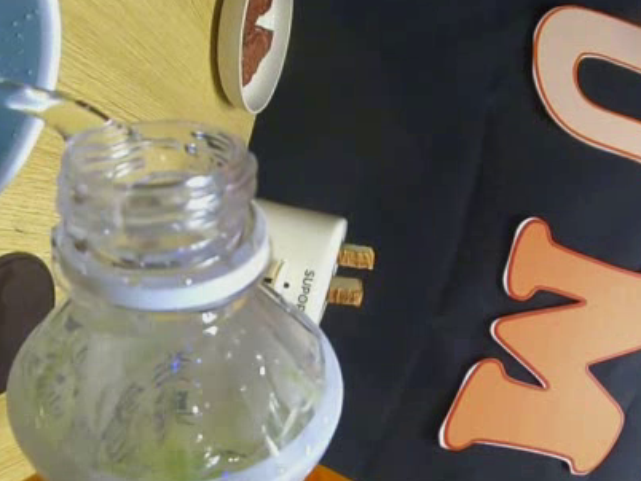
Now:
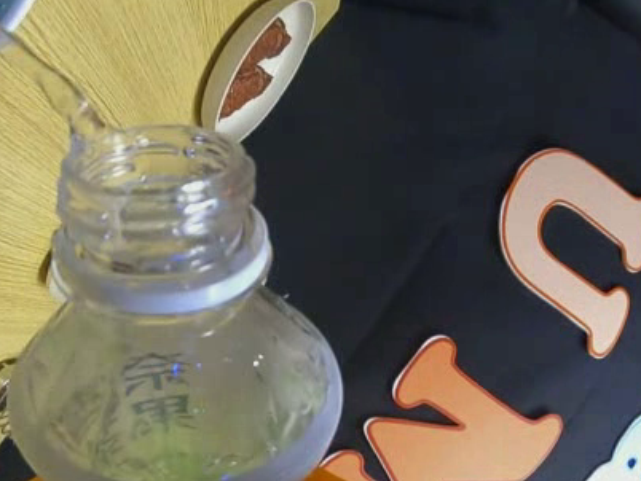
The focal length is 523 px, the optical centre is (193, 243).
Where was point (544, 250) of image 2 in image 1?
[591, 105]
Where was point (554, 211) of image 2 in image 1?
[583, 65]
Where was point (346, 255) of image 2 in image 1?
[415, 175]
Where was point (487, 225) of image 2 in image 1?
[528, 98]
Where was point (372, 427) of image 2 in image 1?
[498, 329]
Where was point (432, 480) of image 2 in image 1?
[576, 364]
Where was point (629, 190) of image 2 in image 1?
[640, 24]
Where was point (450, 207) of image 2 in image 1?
[486, 93]
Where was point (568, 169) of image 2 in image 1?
[578, 22]
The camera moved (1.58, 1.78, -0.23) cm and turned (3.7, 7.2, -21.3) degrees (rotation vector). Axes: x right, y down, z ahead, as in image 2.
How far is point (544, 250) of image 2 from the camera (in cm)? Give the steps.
Same point in image 1: (591, 105)
Lens distortion: too large to triangulate
Estimated depth ~ 63.2 cm
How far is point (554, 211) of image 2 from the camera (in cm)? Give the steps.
Same point in image 1: (583, 65)
Lens distortion: too large to triangulate
Estimated depth ~ 64.4 cm
